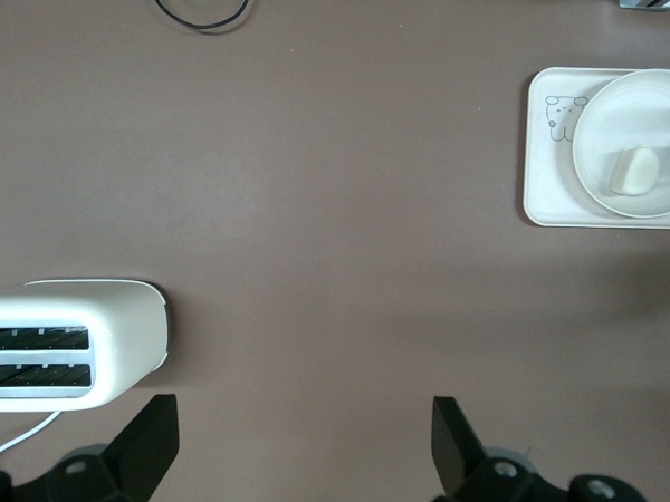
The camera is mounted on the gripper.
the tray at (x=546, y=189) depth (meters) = 0.62
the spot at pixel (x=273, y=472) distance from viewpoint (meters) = 0.64
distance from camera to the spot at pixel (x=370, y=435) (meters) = 0.64
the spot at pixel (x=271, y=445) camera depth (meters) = 0.64
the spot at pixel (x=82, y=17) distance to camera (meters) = 0.61
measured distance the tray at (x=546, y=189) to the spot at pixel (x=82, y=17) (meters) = 0.70
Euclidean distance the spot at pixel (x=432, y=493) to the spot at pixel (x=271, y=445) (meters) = 0.25
